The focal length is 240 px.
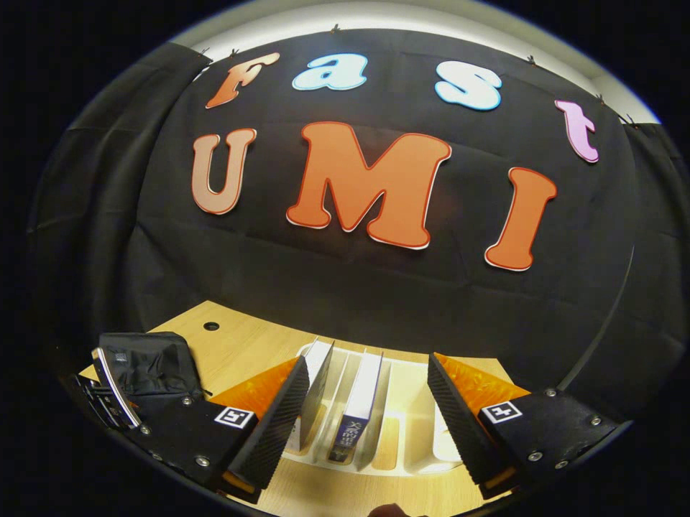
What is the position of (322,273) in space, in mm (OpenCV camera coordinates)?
(-60, 44, 599)

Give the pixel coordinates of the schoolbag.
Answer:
[147, 362]

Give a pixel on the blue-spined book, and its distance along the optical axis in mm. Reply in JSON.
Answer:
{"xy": [356, 409], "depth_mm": 180}

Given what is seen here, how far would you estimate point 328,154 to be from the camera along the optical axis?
483 mm

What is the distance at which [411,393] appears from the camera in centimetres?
34.9

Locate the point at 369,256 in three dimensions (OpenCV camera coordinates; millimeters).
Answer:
(59, -5, 546)

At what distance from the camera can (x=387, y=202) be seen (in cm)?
48.6

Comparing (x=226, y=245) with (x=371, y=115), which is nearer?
(x=371, y=115)

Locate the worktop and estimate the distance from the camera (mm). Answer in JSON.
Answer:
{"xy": [237, 345], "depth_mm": 557}

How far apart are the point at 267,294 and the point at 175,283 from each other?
502mm

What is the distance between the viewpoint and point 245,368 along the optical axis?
46.9cm

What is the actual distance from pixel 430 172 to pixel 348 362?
0.456 metres

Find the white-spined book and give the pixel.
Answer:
(313, 391)

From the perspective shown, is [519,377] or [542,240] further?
[519,377]

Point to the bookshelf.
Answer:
[402, 445]

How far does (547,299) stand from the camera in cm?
44.0

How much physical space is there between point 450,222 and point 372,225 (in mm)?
176

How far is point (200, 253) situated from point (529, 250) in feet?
3.225

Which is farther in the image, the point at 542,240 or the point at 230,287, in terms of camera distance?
the point at 230,287

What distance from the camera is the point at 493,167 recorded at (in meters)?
0.391

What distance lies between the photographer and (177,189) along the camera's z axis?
0.637 m

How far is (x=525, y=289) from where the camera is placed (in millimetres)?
456
